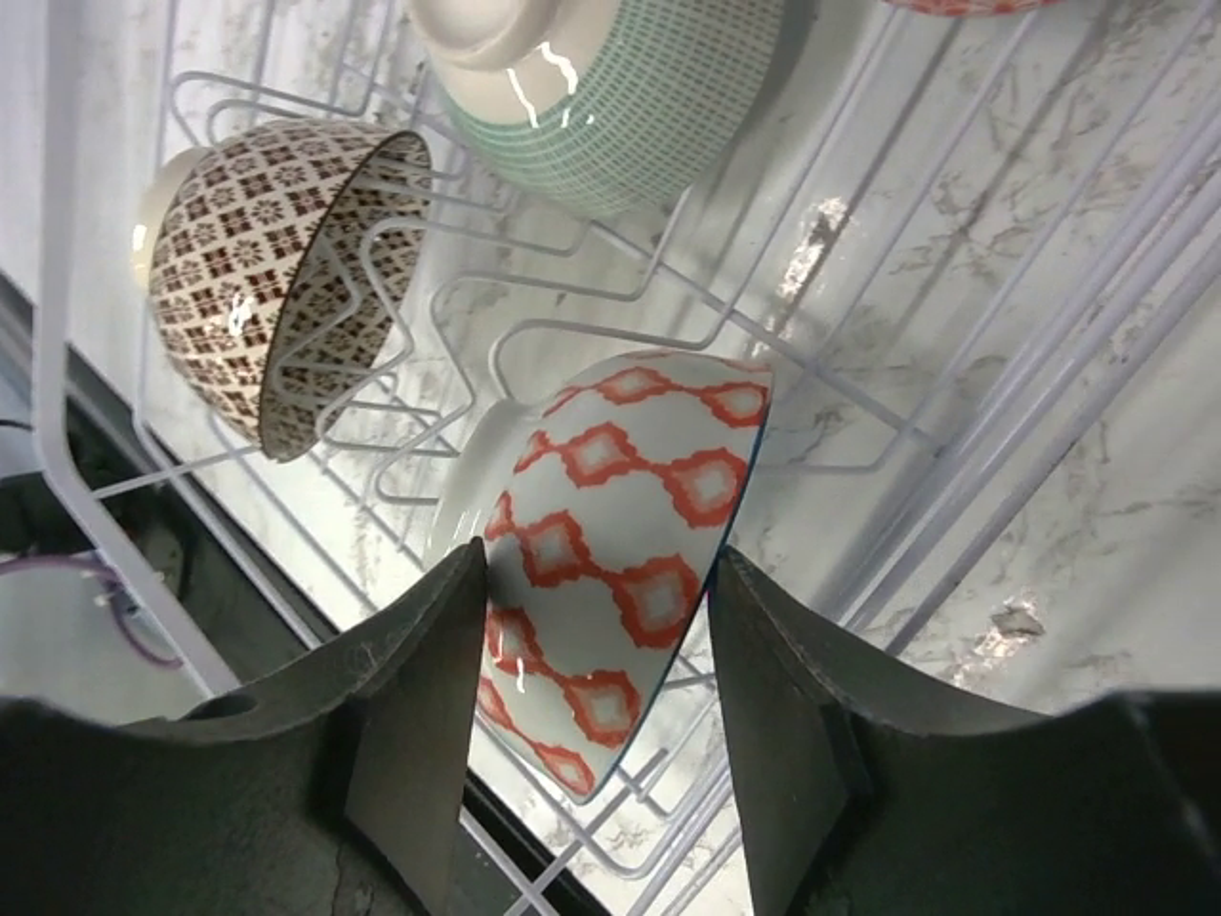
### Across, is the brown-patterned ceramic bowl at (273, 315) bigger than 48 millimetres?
Yes

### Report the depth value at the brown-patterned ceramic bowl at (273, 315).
19.3 centimetres, roughly.

